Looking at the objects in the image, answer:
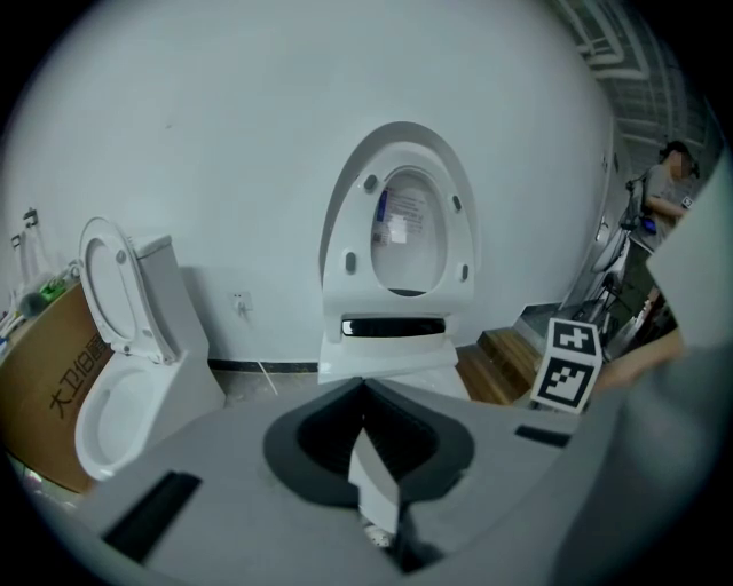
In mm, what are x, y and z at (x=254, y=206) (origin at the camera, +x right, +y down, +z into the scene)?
(-309, -241, 402)

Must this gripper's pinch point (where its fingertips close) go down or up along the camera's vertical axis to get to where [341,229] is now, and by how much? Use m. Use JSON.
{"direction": "up", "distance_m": 0.182}

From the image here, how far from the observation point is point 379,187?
0.336m

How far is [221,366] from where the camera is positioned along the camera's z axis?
674mm

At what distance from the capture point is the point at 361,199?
13.08 inches

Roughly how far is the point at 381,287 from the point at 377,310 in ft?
0.192

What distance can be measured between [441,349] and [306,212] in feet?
1.834

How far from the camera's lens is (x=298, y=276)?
0.539 m

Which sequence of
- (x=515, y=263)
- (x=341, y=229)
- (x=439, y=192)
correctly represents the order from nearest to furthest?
(x=341, y=229) → (x=439, y=192) → (x=515, y=263)

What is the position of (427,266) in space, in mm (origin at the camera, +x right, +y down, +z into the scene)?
(173, -76, 467)

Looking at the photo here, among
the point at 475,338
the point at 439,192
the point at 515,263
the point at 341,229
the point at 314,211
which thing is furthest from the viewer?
the point at 475,338

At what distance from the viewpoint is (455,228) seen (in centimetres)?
39.2

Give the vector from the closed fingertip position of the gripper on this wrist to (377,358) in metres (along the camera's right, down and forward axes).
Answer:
(0.021, 0.116, 0.318)

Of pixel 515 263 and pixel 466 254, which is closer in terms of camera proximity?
pixel 466 254

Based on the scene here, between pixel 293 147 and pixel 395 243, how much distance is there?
0.370 metres

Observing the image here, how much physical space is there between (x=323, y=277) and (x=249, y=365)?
27.87 inches

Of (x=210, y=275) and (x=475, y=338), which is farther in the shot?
(x=475, y=338)

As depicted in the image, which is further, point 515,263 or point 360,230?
point 515,263

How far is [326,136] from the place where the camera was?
13.72 inches

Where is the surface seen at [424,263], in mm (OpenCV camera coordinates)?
(162, -82, 464)

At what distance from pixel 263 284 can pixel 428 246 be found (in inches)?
20.79

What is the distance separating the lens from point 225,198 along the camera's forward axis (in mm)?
367

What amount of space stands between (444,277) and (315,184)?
0.415 m

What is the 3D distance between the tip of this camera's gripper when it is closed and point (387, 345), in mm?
327

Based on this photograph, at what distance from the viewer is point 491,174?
46.8cm

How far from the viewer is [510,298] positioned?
865 mm

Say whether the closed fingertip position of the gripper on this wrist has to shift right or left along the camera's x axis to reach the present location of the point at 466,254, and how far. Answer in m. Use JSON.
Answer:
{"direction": "right", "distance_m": 0.250}
